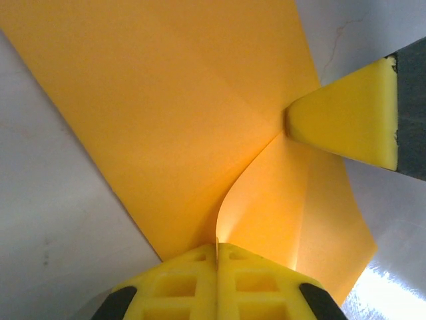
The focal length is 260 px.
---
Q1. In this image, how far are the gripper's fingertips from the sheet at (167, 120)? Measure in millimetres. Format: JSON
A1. {"estimate_mm": 51}

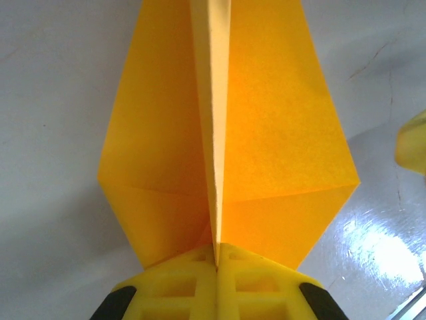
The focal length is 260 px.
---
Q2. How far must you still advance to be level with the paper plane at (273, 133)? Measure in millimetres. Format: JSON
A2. {"estimate_mm": 21}

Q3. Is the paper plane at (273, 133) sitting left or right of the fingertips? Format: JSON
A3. {"estimate": "right"}

